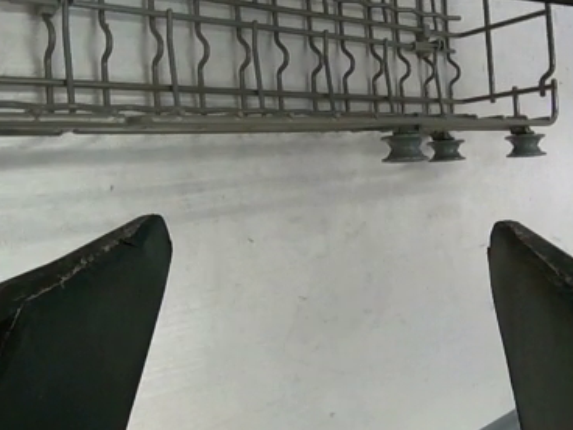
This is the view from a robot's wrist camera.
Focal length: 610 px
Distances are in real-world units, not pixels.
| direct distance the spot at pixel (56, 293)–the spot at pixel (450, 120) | 12 in |
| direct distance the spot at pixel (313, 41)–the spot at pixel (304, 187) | 4 in |
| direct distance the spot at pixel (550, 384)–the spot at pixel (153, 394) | 12 in |
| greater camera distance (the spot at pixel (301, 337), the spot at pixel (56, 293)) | the spot at pixel (301, 337) |
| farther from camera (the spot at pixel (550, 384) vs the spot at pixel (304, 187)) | the spot at pixel (304, 187) |
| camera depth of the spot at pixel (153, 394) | 14 in |
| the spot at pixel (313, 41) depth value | 17 in |
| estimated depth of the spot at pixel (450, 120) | 15 in |
